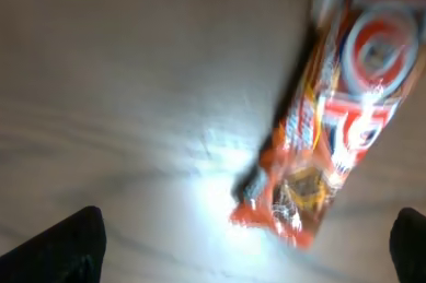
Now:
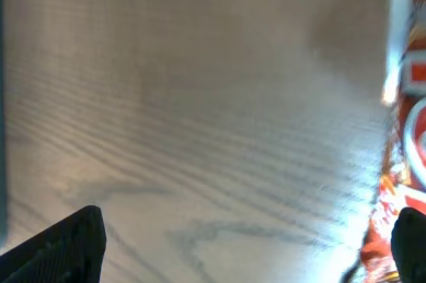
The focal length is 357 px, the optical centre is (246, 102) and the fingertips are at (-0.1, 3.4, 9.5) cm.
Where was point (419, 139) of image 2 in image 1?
[359, 46]
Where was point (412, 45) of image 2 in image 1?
out of view
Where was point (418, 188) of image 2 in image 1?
[345, 92]
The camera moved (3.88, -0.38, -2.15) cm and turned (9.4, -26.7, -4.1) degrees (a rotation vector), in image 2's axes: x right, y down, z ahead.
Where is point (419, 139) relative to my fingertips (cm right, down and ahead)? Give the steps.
Same point in image 1: (359, 46)
Lens distortion: small
Corrected for the turn = (359, 46) rotated by (-9.4, 26.7, 4.1) degrees = (594, 116)
Shift in x = 594 - 419 = 175 px
Pixels from centre = 594 - 246 = 348 px
Depth = (focal length · move right - pixels from centre · move ahead) / shift = (357 · 3.88 - 348 · (-2.15)) / 175 = (1385.16 - (-748.2)) / 175 = 2133.36 / 175 = 12.2 cm
Right of the camera = (x - centre x) · depth / focal length = (419 - 246) · 12.2 / 357 = 5.9 cm
Down from the camera = (y - centre y) · depth / focal length = (139 - 102) · 12.2 / 357 = 1.3 cm
From the fingertips = (right, down, depth) - fingertips = (5.9, 1.3, 12.2) - (-0.1, 3.4, 9.5) = (6.0, -2.1, 2.7) cm
Is that point where the fingertips would close? no
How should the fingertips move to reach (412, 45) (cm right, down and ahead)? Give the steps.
Same point in image 1: out of view, so can't triangulate
Depth ≈ 11.0 cm
Right of the camera = (x - centre x) · depth / focal length = (412 - 246) · 11.0 / 357 = 5.1 cm
Down from the camera = (y - centre y) · depth / focal length = (45 - 102) · 11.0 / 357 = -1.8 cm
From the fingertips = (right, down, depth) - fingertips = (5.1, -1.8, 11.0) - (-0.1, 3.4, 9.5) = (5.2, -5.2, 1.5) cm
Is that point where the fingertips would close? no
